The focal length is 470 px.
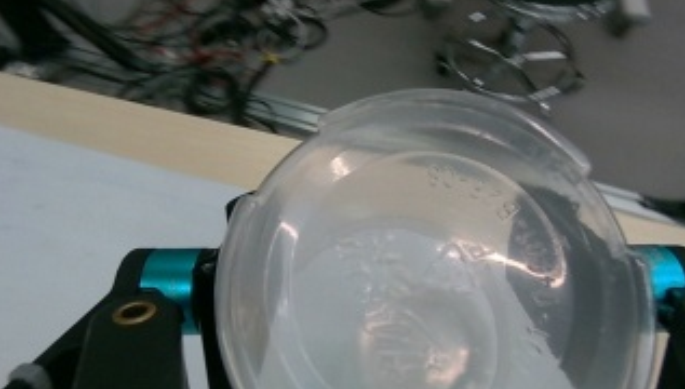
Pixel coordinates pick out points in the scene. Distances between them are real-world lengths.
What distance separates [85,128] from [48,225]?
122 millimetres

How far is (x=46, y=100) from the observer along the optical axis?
49.7 cm

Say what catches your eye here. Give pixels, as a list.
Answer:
- top cup [409,364]

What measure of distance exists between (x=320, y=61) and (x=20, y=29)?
0.836m

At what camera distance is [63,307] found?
14.13 inches

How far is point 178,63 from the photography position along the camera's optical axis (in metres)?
1.359

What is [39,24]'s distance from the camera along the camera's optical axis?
1334 mm

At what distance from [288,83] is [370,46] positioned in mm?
268

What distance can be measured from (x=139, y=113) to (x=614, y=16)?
1406mm

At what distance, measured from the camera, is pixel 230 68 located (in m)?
1.344

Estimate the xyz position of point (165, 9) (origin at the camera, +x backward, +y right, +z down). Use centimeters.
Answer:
(-150.0, -56.3, -58.8)

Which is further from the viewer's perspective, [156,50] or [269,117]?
[156,50]

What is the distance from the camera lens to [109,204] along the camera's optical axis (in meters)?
0.405

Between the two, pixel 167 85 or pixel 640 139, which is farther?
pixel 167 85

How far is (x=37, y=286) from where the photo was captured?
14.54 inches

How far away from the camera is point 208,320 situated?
0.082 m

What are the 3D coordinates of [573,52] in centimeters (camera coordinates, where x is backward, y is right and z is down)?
(-118.4, 58.7, -35.9)

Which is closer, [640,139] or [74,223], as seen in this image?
[74,223]
